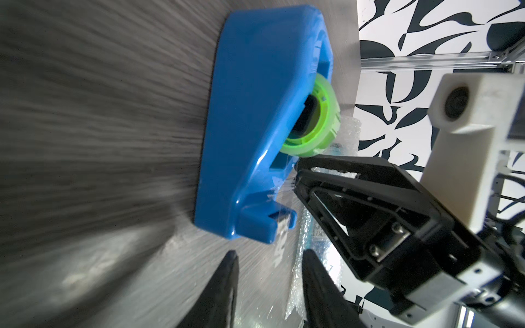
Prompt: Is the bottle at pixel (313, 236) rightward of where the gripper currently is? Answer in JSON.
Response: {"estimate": true}

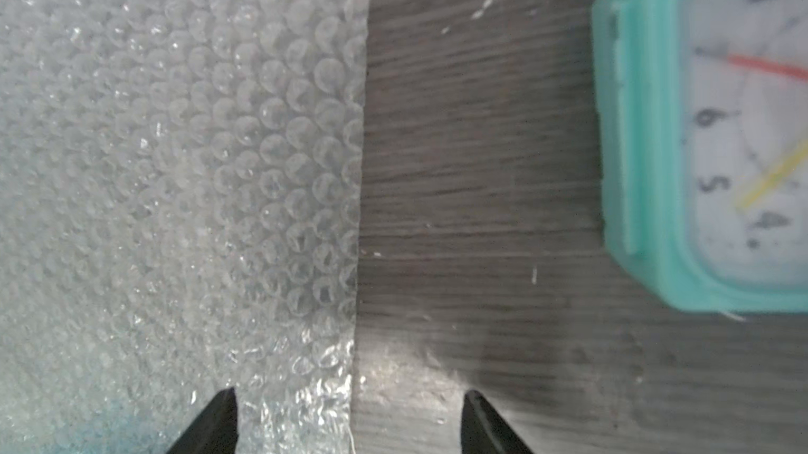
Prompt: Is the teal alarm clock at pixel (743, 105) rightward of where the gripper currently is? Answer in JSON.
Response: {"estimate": true}

